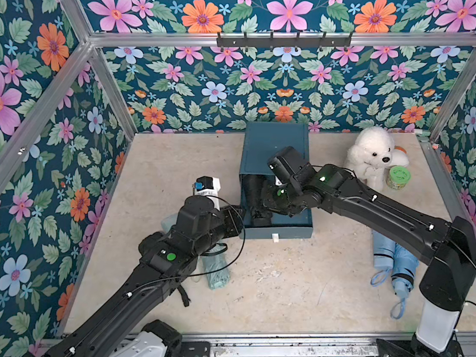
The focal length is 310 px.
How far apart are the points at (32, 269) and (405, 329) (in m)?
0.93
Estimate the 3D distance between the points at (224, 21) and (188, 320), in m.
0.83
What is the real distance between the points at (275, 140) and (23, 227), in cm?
65.4
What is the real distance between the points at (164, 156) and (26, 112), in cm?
47.5
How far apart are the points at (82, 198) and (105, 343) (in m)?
0.64
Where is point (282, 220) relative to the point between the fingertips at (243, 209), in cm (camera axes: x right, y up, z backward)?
9.9, -3.3, -4.0
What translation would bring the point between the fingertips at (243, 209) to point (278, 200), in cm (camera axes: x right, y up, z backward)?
8.4, 3.3, 8.7
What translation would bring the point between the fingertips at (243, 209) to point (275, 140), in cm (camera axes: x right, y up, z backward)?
8.3, 18.1, -10.7
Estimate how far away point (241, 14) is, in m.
0.90
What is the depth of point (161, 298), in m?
0.53
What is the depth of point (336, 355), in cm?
76.3
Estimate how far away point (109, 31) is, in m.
0.94
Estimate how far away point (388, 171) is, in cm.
105.6
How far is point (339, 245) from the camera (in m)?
0.94
